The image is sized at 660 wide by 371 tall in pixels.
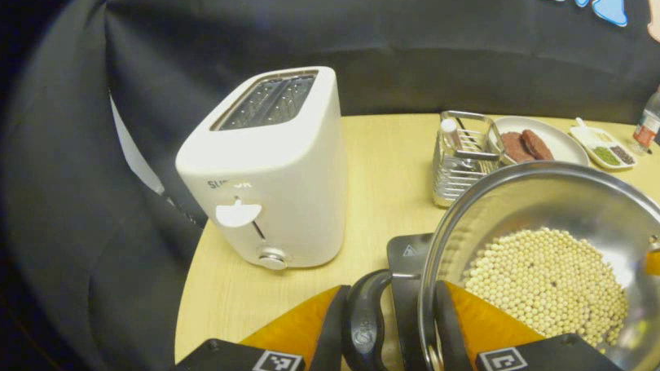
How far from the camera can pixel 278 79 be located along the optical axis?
0.333 metres

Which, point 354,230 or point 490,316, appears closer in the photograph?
point 490,316

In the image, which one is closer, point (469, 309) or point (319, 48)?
point (469, 309)

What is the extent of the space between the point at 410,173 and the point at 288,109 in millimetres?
239

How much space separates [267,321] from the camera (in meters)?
0.248

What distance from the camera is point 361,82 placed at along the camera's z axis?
0.491 meters

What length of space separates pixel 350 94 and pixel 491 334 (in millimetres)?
525

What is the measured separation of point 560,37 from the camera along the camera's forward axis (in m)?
0.319

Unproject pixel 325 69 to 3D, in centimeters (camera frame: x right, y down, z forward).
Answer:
(-1.3, -17.7, 32.4)

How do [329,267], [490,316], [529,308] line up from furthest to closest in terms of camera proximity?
[329,267], [529,308], [490,316]

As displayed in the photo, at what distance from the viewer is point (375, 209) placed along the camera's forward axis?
0.357m

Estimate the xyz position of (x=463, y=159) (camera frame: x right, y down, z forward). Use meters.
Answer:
(0.156, -0.035, 0.277)

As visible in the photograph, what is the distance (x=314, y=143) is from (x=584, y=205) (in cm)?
27.8

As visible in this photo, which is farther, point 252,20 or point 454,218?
point 252,20

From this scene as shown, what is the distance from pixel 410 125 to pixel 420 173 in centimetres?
16.3

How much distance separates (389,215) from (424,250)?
0.112m

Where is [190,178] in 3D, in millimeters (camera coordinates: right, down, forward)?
(-114, -4, 189)

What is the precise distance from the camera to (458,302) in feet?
0.360

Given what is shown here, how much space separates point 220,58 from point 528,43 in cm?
65.6

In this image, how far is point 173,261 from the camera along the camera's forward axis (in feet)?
1.700

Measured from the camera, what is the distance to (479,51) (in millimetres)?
403

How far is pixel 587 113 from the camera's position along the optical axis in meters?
0.441

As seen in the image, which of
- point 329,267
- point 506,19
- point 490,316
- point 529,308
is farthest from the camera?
point 506,19
